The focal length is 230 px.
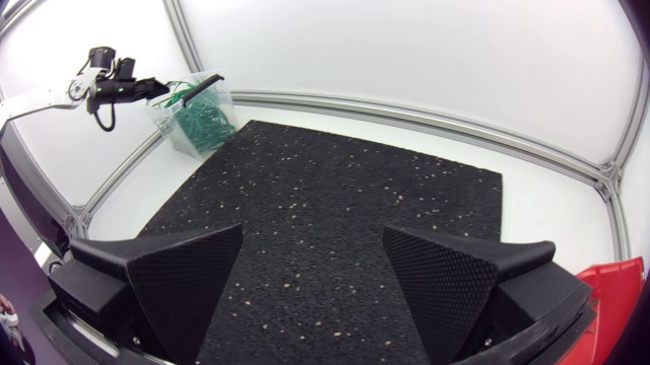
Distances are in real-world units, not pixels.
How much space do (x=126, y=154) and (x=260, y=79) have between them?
546 mm

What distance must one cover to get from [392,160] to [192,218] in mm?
384

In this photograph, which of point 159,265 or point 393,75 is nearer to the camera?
point 159,265

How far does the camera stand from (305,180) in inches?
15.72

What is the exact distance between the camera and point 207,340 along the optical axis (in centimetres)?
22.2

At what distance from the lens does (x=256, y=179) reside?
42.7 cm

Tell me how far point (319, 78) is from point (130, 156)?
680 millimetres

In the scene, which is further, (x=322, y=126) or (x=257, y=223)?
(x=322, y=126)

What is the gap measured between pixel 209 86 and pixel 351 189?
38.7 centimetres

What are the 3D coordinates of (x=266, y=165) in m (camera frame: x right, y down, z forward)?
(-0.097, -0.010, 0.451)

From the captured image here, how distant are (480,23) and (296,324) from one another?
0.548 metres

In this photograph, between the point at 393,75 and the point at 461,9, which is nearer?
the point at 461,9

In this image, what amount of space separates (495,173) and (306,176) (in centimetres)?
34.4

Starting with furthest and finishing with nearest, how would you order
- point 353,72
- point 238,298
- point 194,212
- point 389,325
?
point 353,72 → point 194,212 → point 238,298 → point 389,325

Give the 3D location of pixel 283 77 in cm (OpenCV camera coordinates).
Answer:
(-9.1, -26.8, 62.0)

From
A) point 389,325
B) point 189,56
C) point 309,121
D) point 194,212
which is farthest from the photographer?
point 189,56

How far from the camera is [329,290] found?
10.15 inches

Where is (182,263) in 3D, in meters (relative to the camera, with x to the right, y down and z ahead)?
(-0.039, 0.027, 0.056)

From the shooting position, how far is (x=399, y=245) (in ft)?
0.287

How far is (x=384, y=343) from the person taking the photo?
196mm

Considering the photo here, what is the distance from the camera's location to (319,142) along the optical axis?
47.1cm

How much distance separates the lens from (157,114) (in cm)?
41.5

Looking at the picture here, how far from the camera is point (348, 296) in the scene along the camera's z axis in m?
0.247
